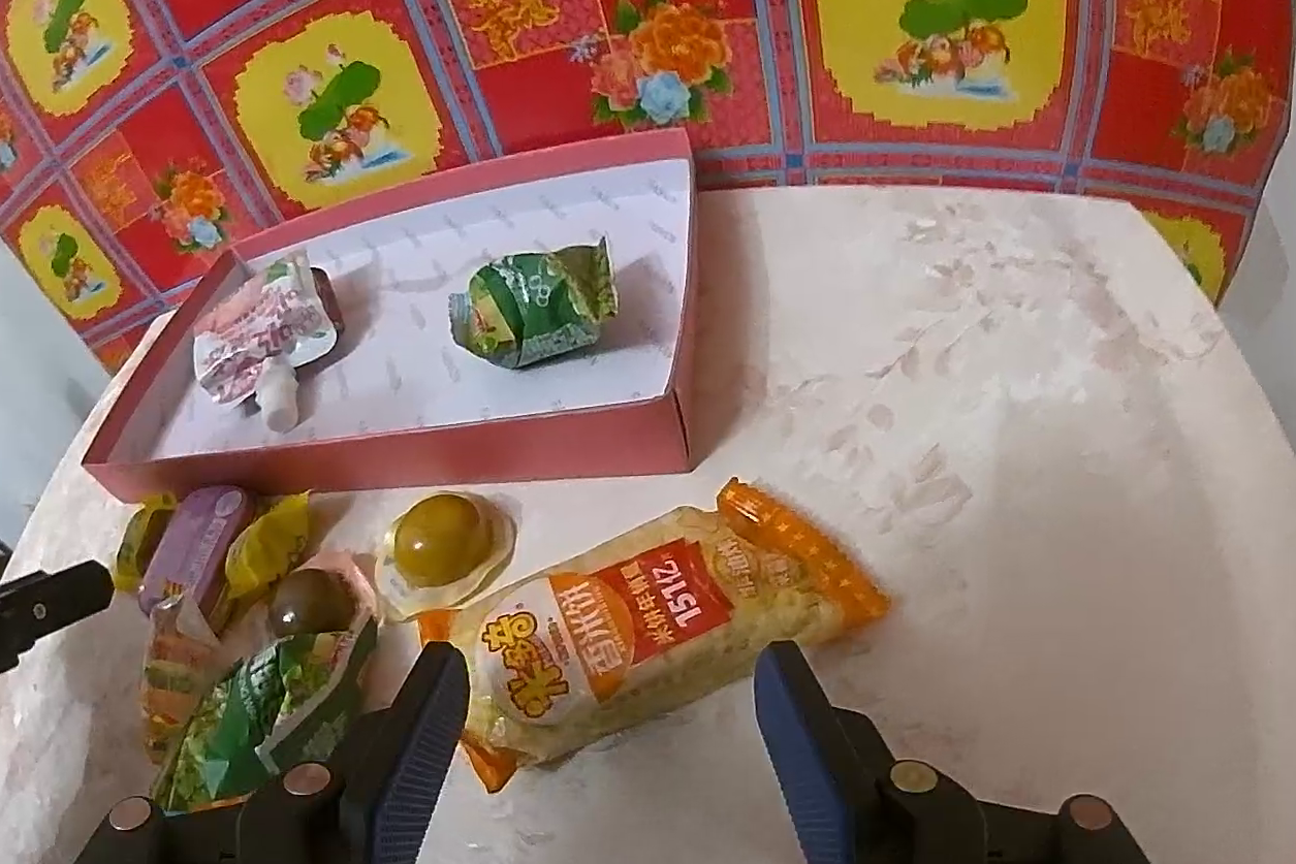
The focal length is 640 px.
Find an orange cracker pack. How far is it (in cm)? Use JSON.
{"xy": [662, 615], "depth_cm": 13.4}
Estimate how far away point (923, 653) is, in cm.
13.3
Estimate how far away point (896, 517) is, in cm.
15.6
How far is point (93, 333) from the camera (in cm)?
39.7
